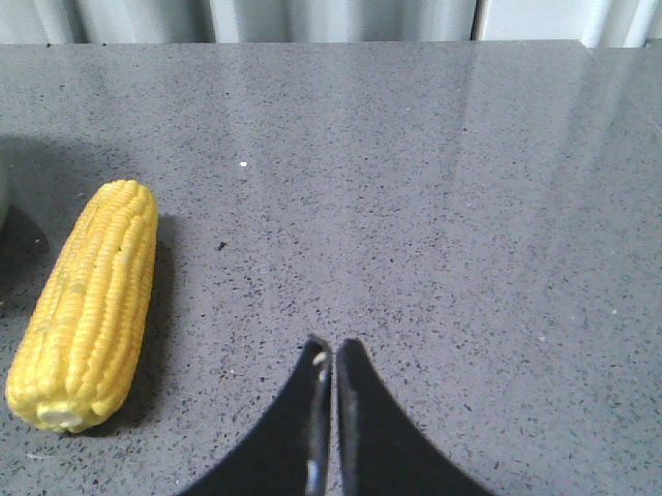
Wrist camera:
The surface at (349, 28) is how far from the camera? Its depth is about 601 millimeters.
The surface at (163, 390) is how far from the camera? Its depth is about 253 millimeters.
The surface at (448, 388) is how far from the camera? Its depth is about 254 millimeters.
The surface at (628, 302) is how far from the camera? Its depth is about 296 millimeters.
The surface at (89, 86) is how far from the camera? Its depth is about 511 millimeters.
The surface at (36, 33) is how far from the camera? Its depth is about 585 millimeters.
